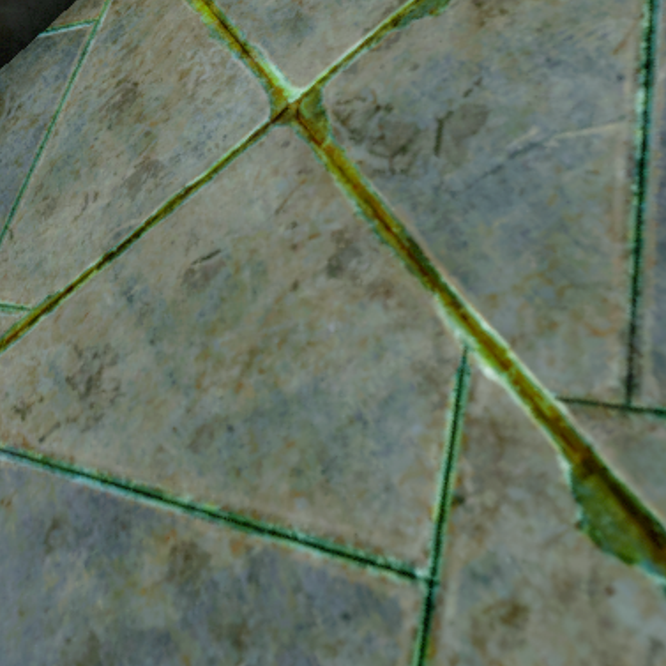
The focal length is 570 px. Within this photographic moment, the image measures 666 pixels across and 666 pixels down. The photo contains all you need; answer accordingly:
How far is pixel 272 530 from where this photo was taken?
585 millimetres

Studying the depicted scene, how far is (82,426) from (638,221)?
0.69 m

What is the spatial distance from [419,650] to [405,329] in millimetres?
302

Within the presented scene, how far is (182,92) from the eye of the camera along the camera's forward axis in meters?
0.92

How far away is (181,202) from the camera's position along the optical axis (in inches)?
32.4

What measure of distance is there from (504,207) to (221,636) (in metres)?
0.54

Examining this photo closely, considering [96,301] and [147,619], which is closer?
[147,619]

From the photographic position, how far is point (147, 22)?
1045 millimetres

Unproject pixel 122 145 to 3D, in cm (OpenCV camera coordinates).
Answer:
(-36, -32, 93)

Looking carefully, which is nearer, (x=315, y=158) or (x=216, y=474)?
(x=216, y=474)

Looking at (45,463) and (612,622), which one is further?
(45,463)

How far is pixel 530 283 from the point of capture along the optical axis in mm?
588

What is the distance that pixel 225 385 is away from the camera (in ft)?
2.21

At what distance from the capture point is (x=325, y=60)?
2.70 feet

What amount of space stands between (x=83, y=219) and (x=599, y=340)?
763 mm

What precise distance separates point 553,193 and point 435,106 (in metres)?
0.20

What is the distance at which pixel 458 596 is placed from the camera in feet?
1.66

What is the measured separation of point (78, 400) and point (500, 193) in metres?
0.60

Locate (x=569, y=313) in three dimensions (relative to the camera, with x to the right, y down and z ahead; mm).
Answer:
(227, -19, 563)

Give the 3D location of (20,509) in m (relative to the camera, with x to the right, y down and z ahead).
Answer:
(-0.41, 0.23, 0.71)

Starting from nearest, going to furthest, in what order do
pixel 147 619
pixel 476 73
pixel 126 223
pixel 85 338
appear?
pixel 147 619 < pixel 476 73 < pixel 85 338 < pixel 126 223

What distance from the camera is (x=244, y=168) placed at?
0.80 m

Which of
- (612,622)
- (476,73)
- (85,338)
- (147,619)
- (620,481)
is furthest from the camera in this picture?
(85,338)
